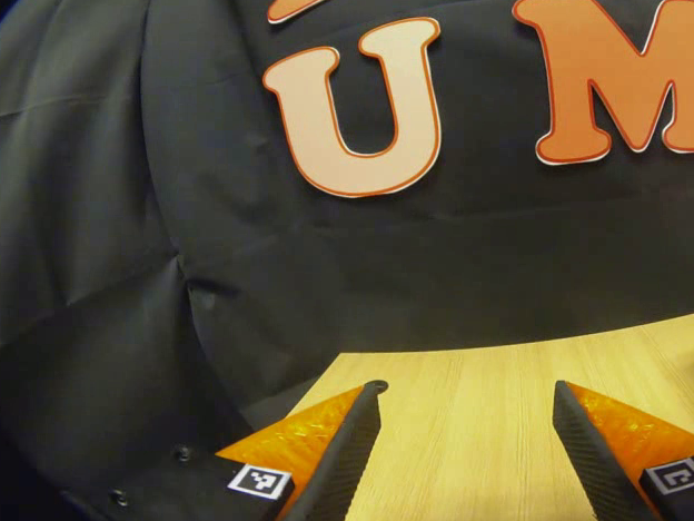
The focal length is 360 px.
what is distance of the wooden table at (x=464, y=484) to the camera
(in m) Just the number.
0.349
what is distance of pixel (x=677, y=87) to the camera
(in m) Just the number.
0.284
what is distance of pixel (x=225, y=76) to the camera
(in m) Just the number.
0.609
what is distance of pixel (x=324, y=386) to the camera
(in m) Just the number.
0.680
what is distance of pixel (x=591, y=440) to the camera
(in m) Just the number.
0.080
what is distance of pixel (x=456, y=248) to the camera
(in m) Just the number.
0.561
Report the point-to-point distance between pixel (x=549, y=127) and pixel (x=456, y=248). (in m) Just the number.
0.266
